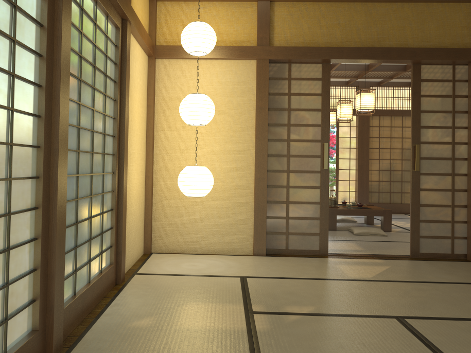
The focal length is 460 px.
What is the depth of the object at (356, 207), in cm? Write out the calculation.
Endpoints: (339, 207), (373, 205)
Physical size ~ 55.6 cm
Apparent size = sqrt((373 - 339)**2 + (207 - 205)**2) = 34 px
Distance = focal length * physical size / apparent size = 460 * 55.6 / 34 = 752.2 cm
